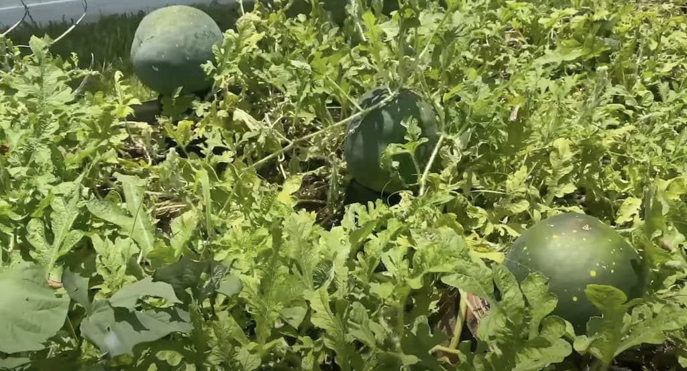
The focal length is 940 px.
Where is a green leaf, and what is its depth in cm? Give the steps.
Location: (130, 327)
Endpoints: (82, 331), (190, 324)
Apparent size = √((190 − 82)² + (331 − 324)²) = 108 px
True size ≈ 15.0 cm
Depth = focal length × true size ÷ apparent size = 940 × 15.0 ÷ 108 = 130.6 cm
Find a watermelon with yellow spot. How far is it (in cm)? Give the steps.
Location: (577, 262)
Endpoints: (512, 246), (646, 281)
Apparent size = √((646 − 512)² + (281 − 246)²) = 138 px
True size ≈ 22.5 cm
Depth = focal length × true size ÷ apparent size = 940 × 22.5 ÷ 138 = 153.3 cm
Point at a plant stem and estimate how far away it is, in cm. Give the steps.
Location: (322, 132)
Endpoints: (247, 169), (396, 93)
Apparent size = √((396 − 247)² + (169 − 93)²) = 167 px
True size ≈ 35.7 cm
Depth = focal length × true size ÷ apparent size = 940 × 35.7 ÷ 167 = 200.9 cm
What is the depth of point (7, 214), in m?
1.54
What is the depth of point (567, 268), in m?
1.52
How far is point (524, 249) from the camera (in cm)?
157.9
